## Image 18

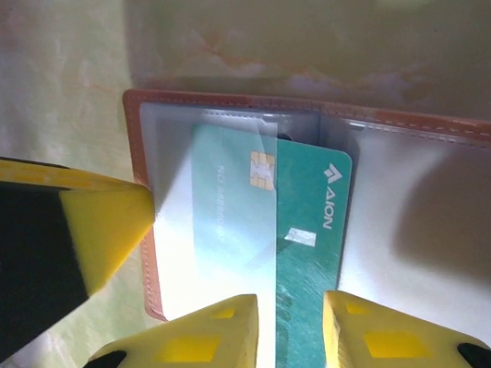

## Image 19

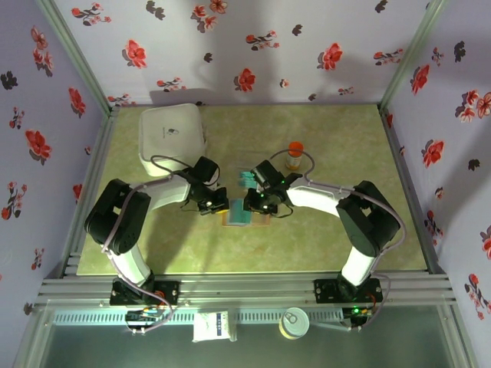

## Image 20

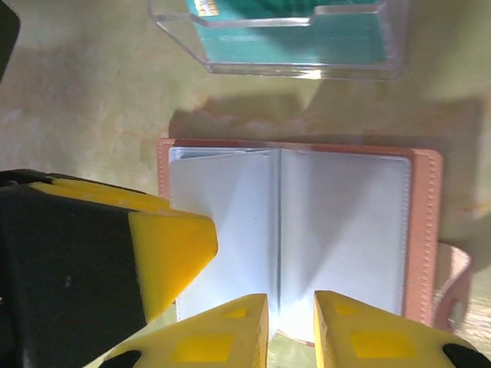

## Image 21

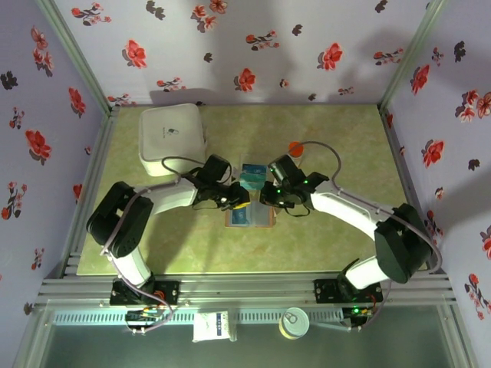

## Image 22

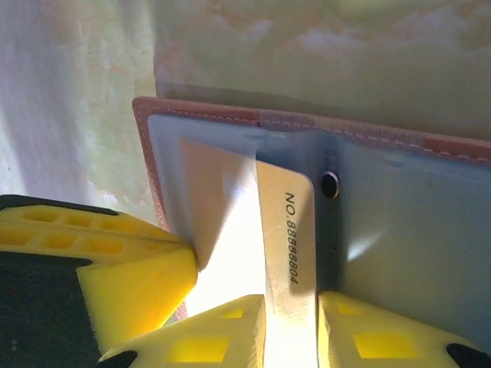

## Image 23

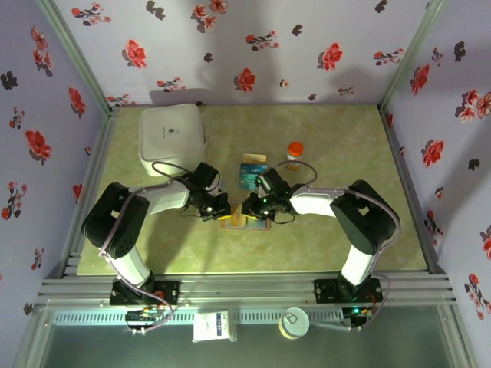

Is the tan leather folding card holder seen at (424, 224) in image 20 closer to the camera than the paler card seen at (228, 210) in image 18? no
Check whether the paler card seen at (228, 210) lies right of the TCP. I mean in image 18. no
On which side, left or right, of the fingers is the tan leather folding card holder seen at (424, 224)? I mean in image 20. right
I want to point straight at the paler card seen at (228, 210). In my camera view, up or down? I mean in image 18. up
